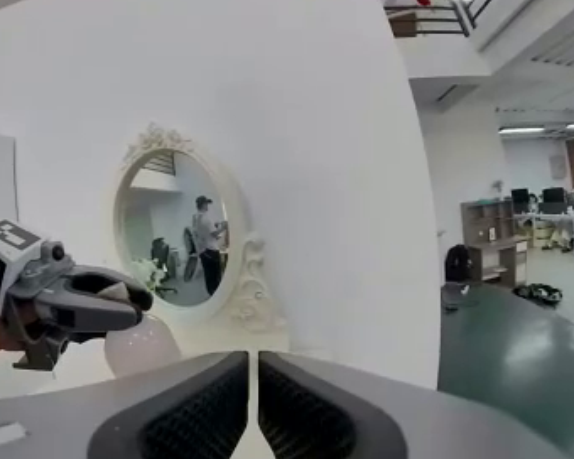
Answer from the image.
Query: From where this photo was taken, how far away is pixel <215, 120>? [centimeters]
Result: 85.4 centimeters
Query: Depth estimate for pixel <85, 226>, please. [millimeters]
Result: 912 millimeters
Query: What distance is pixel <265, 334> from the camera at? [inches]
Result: 34.1 inches
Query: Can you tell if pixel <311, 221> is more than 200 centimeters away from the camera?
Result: no
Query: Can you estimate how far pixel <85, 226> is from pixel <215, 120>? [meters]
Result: 0.735 meters
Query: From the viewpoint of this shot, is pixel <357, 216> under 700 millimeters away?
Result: no
